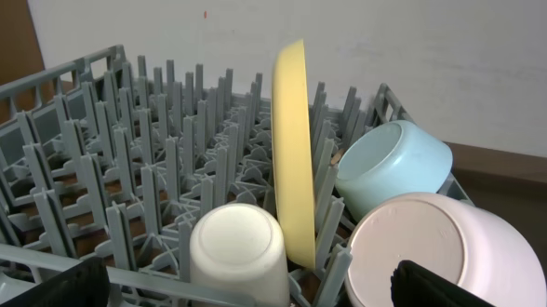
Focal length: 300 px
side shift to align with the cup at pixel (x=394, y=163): 12.8 cm to the right
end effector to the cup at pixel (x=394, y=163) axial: 17.3 cm
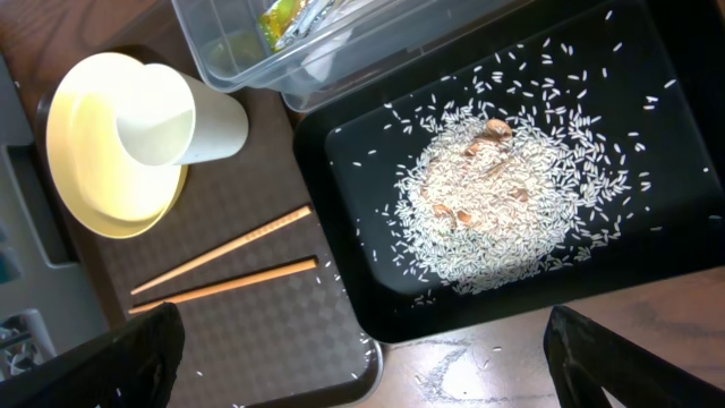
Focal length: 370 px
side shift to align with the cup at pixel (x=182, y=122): 14.5 cm to the left
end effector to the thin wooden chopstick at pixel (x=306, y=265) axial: 20.6 cm
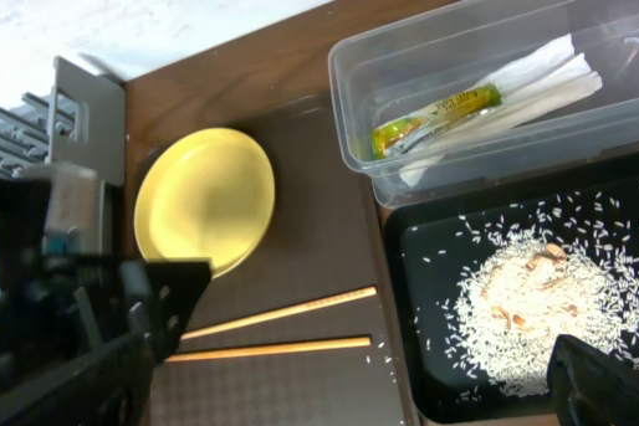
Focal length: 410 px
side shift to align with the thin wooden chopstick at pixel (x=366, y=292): 2.0 cm to the right
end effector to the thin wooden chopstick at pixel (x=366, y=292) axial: 26.1 cm
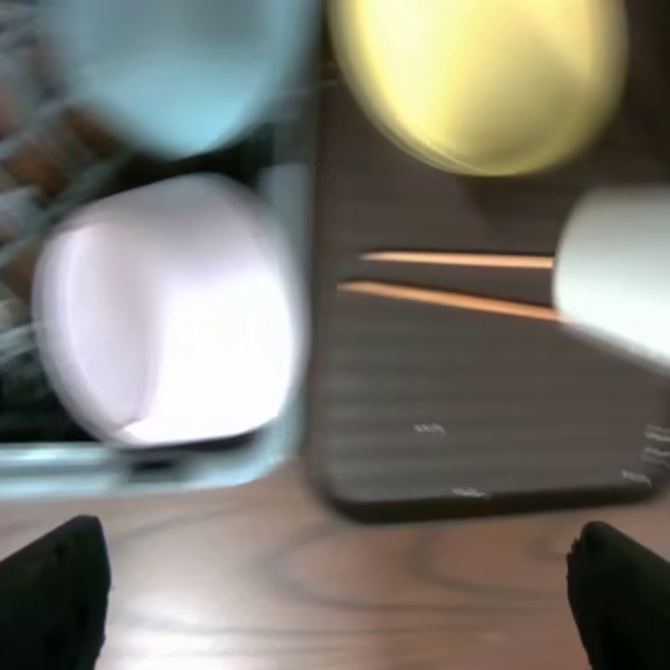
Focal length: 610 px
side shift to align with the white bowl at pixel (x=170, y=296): 6.0 cm to the left
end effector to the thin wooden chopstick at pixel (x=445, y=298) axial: 28.8 cm
